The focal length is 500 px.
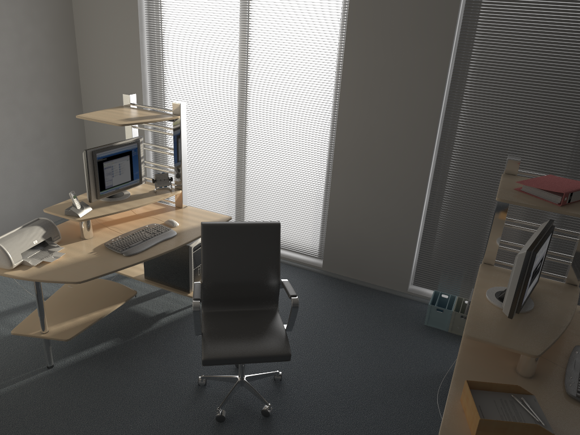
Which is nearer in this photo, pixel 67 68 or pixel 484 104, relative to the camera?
pixel 484 104

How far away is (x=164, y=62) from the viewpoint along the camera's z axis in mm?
4855

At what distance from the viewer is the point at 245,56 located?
14.6ft

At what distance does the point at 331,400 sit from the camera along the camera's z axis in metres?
3.19

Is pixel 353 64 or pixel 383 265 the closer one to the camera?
pixel 353 64

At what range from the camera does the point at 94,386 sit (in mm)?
3171

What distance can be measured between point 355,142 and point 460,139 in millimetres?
809

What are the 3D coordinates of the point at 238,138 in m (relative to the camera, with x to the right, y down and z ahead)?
(-0.48, -0.73, 4.65)

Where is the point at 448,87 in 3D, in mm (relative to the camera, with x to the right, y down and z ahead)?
(1202, -983, 3800)

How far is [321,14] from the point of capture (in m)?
3.94

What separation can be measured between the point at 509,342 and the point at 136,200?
264 centimetres

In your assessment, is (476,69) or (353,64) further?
(353,64)

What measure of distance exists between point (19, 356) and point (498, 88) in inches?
150

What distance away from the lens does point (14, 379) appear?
10.4ft

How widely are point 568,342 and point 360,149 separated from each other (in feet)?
6.88

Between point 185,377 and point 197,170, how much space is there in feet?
7.45

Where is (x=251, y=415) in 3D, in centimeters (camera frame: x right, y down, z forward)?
(-23, 119, 303)

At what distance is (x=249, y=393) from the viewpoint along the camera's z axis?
3.19 meters

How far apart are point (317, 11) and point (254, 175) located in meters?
1.56

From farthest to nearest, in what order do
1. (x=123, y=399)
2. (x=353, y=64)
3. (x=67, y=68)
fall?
(x=67, y=68) > (x=353, y=64) > (x=123, y=399)

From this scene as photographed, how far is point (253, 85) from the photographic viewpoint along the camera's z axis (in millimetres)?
4398

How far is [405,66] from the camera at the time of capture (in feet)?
12.3

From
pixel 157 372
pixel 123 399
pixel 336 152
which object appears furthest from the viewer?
pixel 336 152
